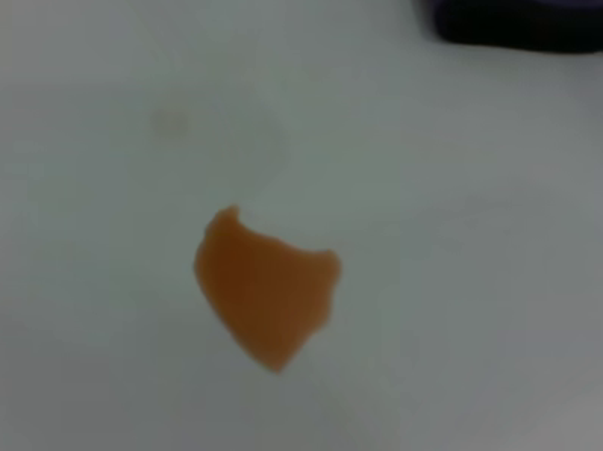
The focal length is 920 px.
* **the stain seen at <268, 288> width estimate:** 4.4 cm.
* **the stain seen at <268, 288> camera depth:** 28.5 cm.
